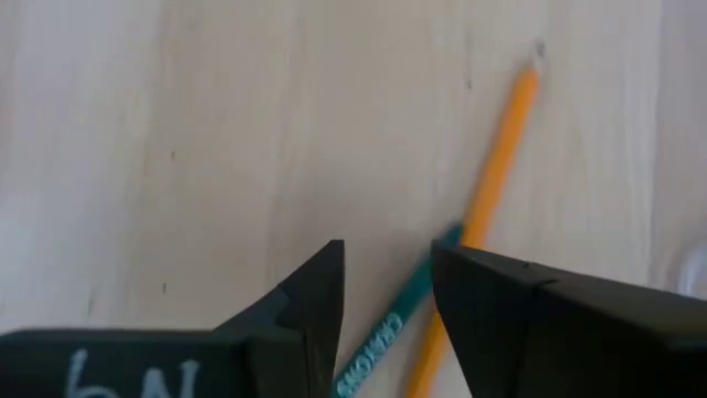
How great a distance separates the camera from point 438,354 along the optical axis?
0.399ft

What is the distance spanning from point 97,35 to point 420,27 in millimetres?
112

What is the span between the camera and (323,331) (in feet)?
0.237

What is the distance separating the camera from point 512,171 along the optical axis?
0.419 ft

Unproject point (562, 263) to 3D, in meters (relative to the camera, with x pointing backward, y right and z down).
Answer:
(-0.127, 0.076, 0.023)

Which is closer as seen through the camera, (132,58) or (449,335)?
(449,335)

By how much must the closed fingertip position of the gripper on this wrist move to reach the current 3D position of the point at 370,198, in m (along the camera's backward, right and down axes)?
(-0.015, -0.004, -0.018)

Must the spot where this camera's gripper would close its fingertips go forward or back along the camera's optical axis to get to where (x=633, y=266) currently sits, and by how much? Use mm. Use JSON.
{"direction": "forward", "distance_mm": 19}

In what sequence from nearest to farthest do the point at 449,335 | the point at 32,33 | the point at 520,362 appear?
1. the point at 520,362
2. the point at 449,335
3. the point at 32,33

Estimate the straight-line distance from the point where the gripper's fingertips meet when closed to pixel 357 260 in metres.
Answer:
0.016

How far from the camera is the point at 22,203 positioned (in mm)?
117

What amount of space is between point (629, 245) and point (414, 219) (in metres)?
0.079

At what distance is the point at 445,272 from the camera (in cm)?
9.2

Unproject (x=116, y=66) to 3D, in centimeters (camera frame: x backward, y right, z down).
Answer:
(-12.2, -8.0, -4.5)

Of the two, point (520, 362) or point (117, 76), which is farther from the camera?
point (117, 76)

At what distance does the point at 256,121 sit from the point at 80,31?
0.222 ft

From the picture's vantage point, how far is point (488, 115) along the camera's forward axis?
12.8cm

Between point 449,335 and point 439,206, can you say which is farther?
point 439,206

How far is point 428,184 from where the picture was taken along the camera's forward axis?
126 millimetres

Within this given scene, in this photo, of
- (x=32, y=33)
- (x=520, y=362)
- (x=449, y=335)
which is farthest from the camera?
(x=32, y=33)

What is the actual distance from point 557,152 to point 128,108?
0.151 metres

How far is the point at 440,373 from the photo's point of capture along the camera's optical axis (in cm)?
12.2

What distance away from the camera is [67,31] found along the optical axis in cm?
12.1

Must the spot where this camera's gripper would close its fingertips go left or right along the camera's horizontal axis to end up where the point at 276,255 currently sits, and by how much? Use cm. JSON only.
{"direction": "left", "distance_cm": 3.6}

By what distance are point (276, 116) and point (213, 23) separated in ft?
0.130

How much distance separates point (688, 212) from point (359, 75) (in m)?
0.131

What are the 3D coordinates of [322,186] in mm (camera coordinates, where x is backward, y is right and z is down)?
(-124, -10, -4)
